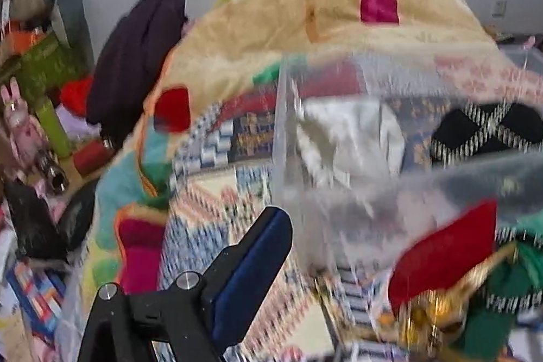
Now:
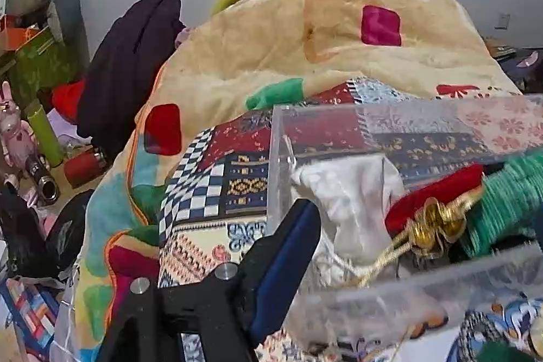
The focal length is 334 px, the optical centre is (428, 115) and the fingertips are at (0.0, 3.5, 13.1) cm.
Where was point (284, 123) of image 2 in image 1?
[290, 74]
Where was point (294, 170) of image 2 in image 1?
[299, 109]
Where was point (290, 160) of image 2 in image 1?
[295, 105]
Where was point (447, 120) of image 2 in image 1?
[444, 86]
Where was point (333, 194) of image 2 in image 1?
[333, 119]
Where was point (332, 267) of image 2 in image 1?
[331, 187]
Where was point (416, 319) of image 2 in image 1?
[413, 240]
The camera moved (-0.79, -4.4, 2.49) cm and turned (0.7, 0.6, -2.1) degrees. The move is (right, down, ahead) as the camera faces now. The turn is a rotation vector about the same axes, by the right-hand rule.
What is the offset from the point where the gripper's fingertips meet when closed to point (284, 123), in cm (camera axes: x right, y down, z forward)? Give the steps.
Match in image 1: (290, 74)
Lens distortion: too large to triangulate
Depth by eye ≈ 23.5 cm
Right of the camera ≈ -10.9 cm
Down from the camera ≈ 0.6 cm
From the fingertips = (right, down, depth) - fingertips = (-10.9, 0.6, 23.5) - (0.0, 3.5, 13.1) = (-10.9, -2.9, 10.4) cm
If I closed now, would that point be between the fingertips? no
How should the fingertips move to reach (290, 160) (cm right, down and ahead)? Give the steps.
Match in image 1: (295, 105)
Lens distortion: too large to triangulate
Depth by eye ≈ 22.9 cm
Right of the camera ≈ -10.2 cm
Down from the camera ≈ 3.3 cm
From the fingertips = (right, down, depth) - fingertips = (-10.2, 3.3, 22.9) - (0.0, 3.5, 13.1) = (-10.2, -0.2, 9.8) cm
If I closed now, would that point be between the fingertips? no
